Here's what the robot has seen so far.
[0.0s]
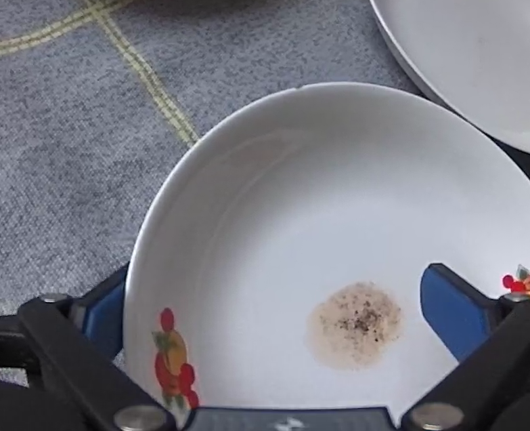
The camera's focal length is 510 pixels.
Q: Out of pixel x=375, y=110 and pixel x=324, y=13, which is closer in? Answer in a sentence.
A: Pixel x=375, y=110 is closer.
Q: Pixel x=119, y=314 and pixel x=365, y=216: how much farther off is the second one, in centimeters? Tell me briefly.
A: About 6.2 centimetres.
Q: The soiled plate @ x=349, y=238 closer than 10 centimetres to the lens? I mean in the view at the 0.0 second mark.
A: no
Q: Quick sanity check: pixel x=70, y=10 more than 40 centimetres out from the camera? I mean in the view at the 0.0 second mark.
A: no
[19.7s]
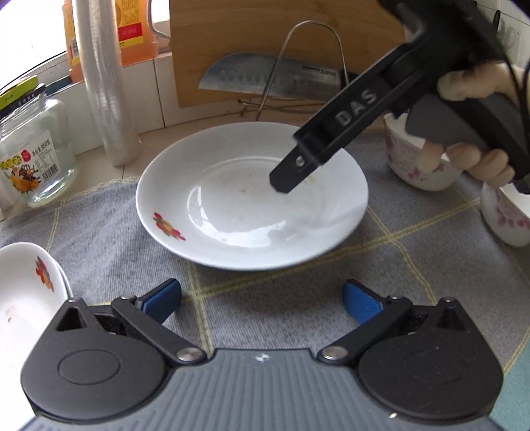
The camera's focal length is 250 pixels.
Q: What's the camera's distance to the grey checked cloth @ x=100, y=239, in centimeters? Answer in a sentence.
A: It's roughly 17.5 centimetres from the lens.
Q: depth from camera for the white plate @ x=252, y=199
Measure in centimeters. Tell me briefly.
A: 20.9 centimetres from the camera.
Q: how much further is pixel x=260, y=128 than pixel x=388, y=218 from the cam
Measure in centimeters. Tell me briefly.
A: About 5.0 centimetres.
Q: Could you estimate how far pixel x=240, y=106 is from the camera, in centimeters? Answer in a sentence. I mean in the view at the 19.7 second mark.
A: Pixel x=240, y=106 sits about 35.3 centimetres away.
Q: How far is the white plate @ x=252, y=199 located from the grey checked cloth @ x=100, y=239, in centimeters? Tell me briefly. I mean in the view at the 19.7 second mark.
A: roughly 13.7 centimetres
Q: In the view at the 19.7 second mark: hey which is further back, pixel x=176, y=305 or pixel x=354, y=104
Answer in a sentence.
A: I'd go with pixel x=176, y=305.
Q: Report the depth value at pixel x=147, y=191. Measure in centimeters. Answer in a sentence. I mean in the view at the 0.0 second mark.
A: I'd estimate 17.8 centimetres.
